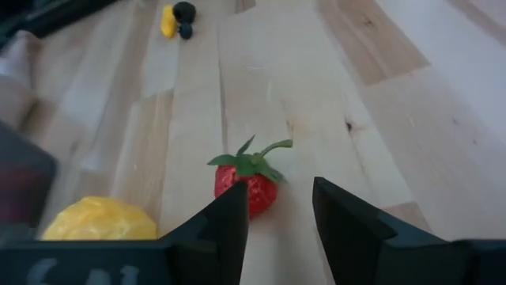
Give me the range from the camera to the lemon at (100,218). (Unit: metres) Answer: 0.115m
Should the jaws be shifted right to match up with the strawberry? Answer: no
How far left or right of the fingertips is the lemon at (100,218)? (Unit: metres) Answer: left by 0.080m
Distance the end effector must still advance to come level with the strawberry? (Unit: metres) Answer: 0.023m
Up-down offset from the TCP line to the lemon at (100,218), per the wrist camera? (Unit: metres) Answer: down by 0.015m
